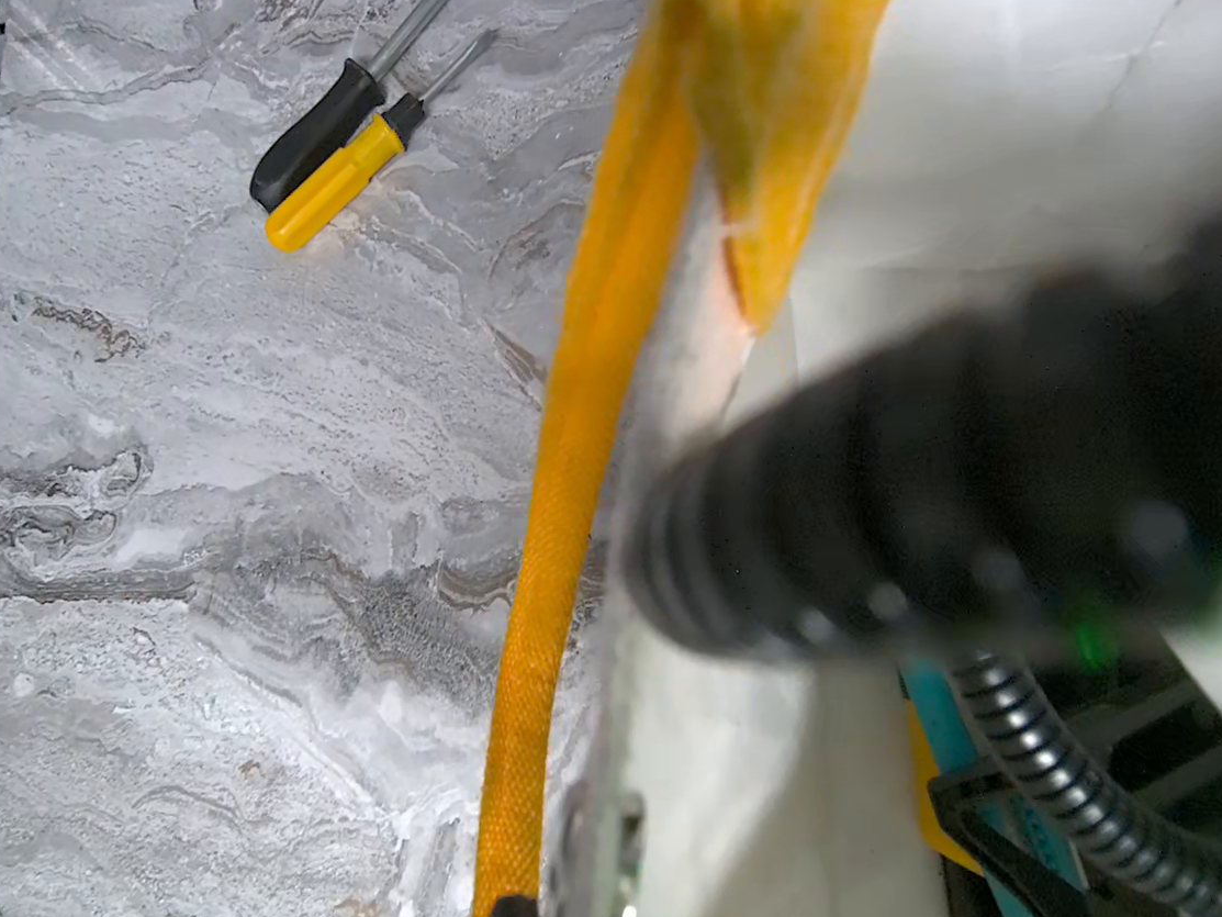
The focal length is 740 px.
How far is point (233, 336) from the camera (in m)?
0.35
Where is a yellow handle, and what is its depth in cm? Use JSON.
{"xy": [336, 183], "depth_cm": 34.0}
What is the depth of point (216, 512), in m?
0.34
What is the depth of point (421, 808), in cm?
29.2
